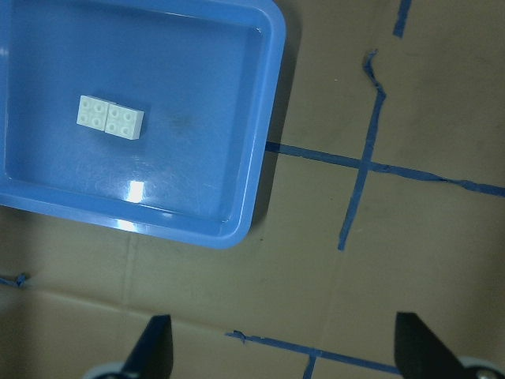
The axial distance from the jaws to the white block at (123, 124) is 25.6 centimeters.
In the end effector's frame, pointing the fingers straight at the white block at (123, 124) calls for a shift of 15.7 centimeters to the left and 10.2 centimeters up.
